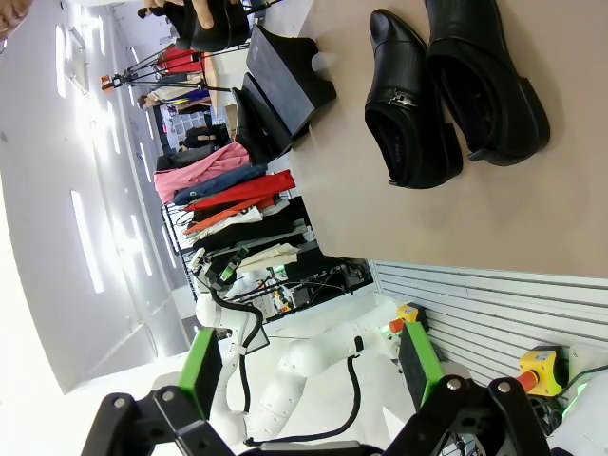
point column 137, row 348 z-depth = 3.785 m.
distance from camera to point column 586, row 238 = 0.276 m.
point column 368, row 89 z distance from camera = 0.590 m.
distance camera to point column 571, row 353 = 0.438 m.
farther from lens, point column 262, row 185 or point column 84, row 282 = Point column 84, row 282.
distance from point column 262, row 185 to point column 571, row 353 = 1.956 m.
